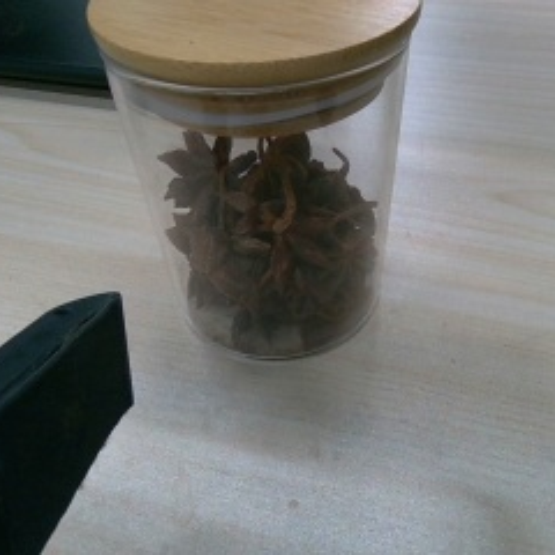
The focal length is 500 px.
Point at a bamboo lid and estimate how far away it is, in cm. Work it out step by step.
Pixel: (202, 42)
Edge pixels: (98, 43), (405, 43)
Size in pixels = 405 - 98 = 307 px
Physical size ~ 5.6 cm
Depth = focal length * physical size / size in pixels = 500 * 5.6 / 307 = 9.1 cm
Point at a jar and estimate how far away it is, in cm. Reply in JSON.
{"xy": [257, 84], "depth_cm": 8.4}
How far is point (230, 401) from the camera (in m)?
0.135
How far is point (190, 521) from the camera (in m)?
0.114
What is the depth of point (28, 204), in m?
0.195
